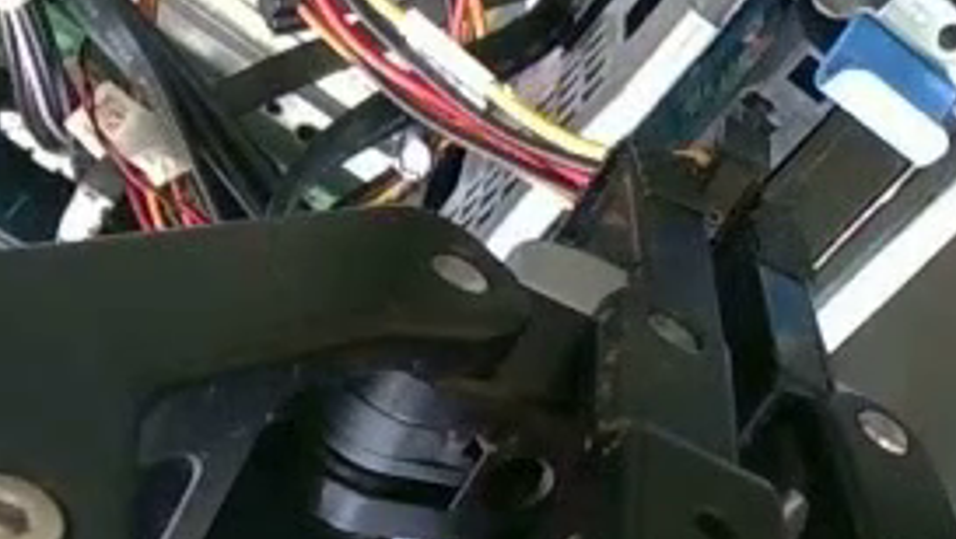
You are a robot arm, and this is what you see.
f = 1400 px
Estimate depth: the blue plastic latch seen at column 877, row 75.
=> 0.157 m
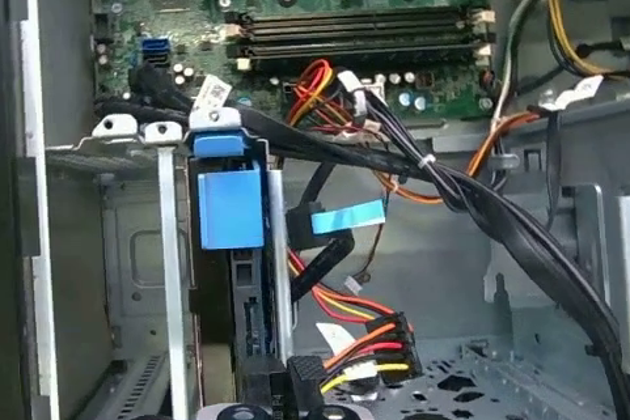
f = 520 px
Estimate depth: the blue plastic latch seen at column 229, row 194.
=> 0.177 m
